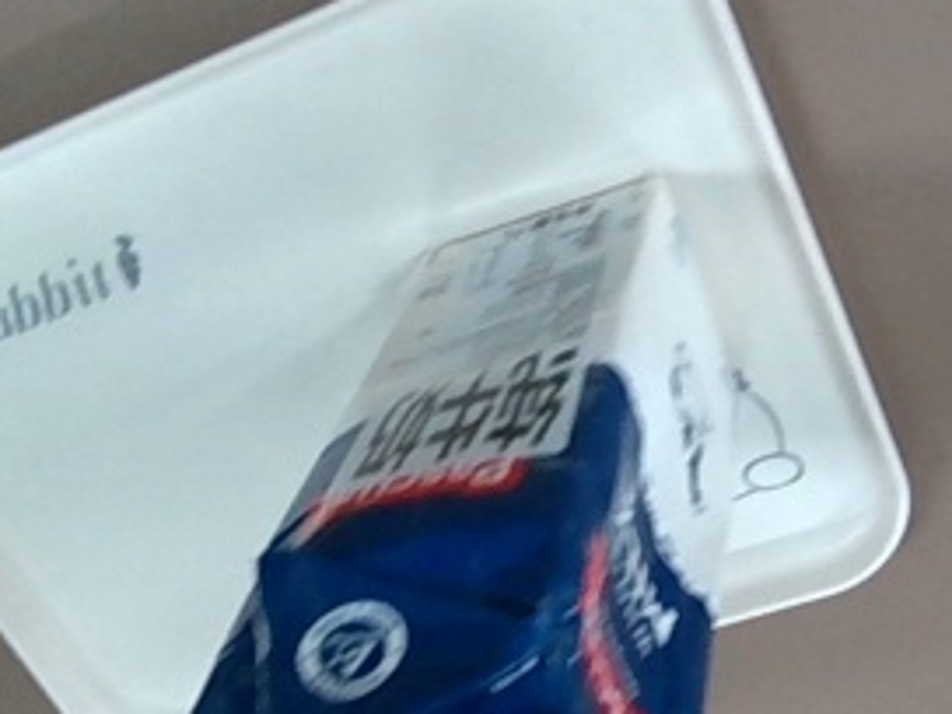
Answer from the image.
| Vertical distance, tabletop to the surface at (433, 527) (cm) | 16.2 |
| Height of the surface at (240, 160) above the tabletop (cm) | 0.0 |
